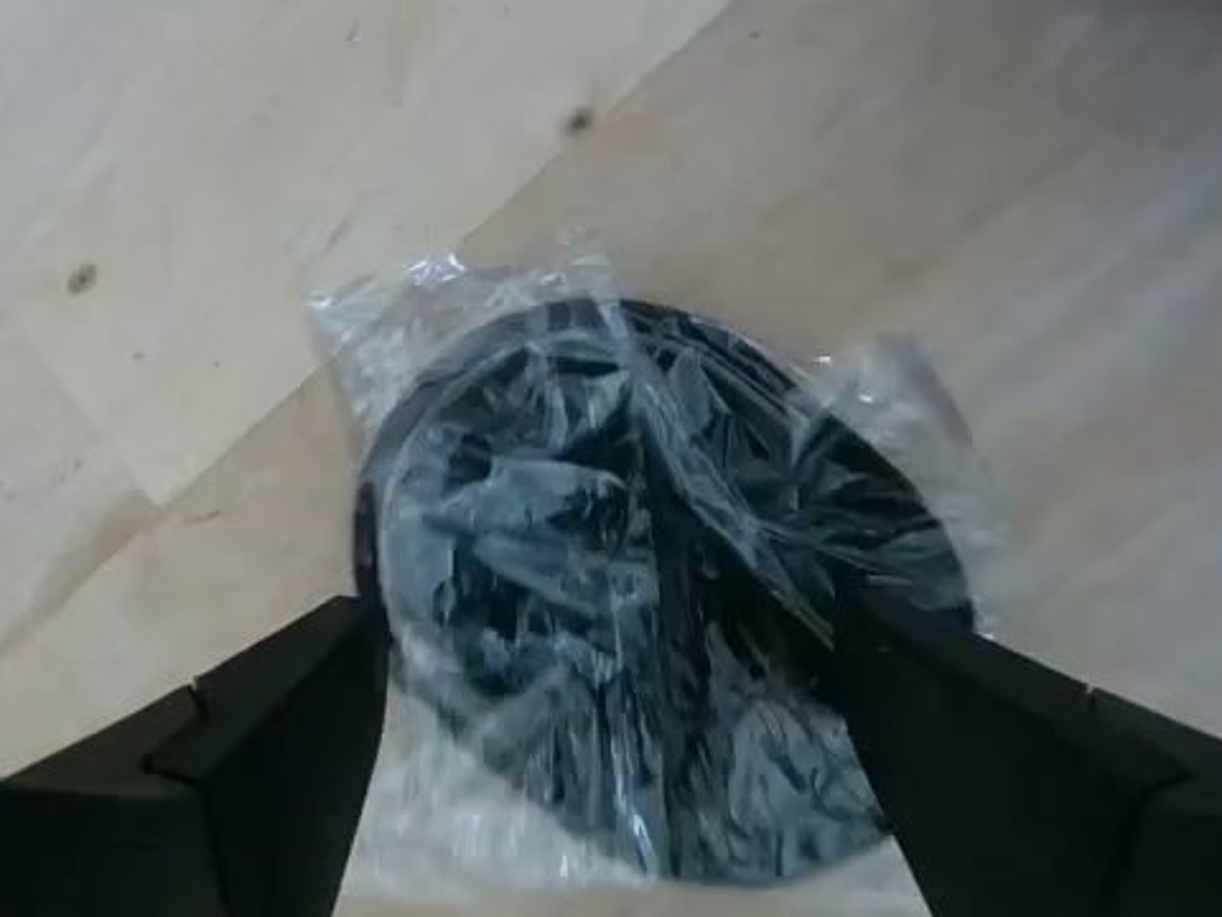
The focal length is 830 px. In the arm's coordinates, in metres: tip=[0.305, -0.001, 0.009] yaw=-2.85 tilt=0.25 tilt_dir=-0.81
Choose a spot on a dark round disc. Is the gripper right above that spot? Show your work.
Dark round disc: at (653, 599)
Spot straight below the gripper: (607, 609)
Error right in the picture ≈ 0.007 m
Error up in the picture ≈ 0.001 m
Picture right, in the arm's axes = (cos(yaw), sin(yaw)) = (cos(-2.85), sin(-2.85)) = (-0.958, -0.287)
Picture up, in the arm's axes = (-sin(yaw), cos(yaw)) = (0.287, -0.958)
Move = error right × picture right + error up × picture up = 0.007 × (-0.958, -0.287) + 0.001 × (0.287, -0.958) = (-0.006, -0.003) m
Goal = tip + move = (0.305, -0.001) + (-0.006, -0.003) = (0.299, -0.004) m
Length of the move = √((-0.006)² + (-0.003)²) = 0.007 m
Lined up (within 0.02 m)? 0.007 < 0.02, so yes
